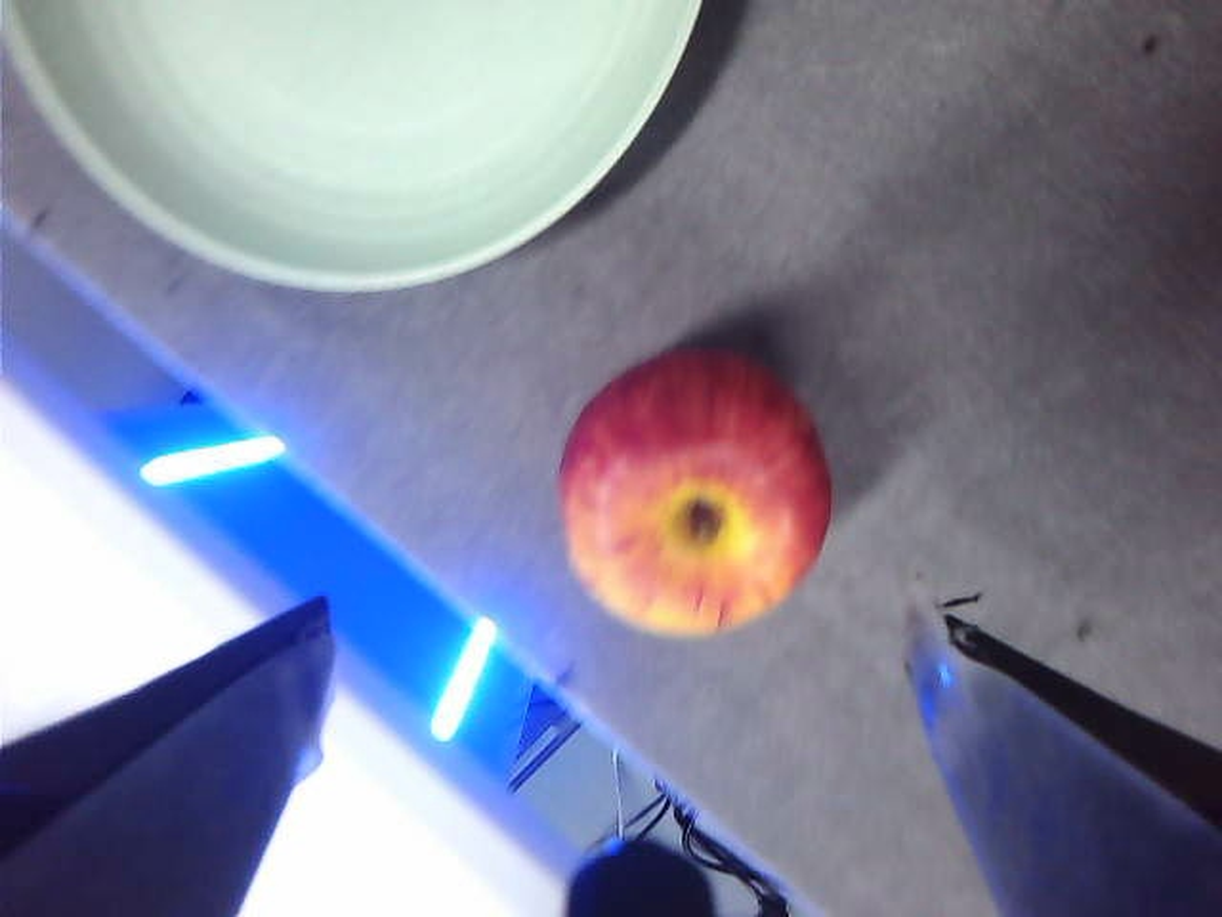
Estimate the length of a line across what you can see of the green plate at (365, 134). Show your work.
Actual span ~ 16.0 cm
Opposite edges: (65, 146), (629, 146)
Span in the image = 629 - 65 = 564 px
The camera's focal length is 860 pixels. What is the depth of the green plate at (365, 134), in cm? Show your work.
Depth = focal length * actual span / span in the image = 860 * 16.0 / 564 = 24.4 cm
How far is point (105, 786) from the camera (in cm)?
6.4
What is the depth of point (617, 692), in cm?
28.8
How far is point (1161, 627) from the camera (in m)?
0.267
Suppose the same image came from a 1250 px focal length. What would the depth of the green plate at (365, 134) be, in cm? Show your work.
Depth = focal length * actual span / span in the image = 1250 * 16.0 / 564 = 35.5 cm
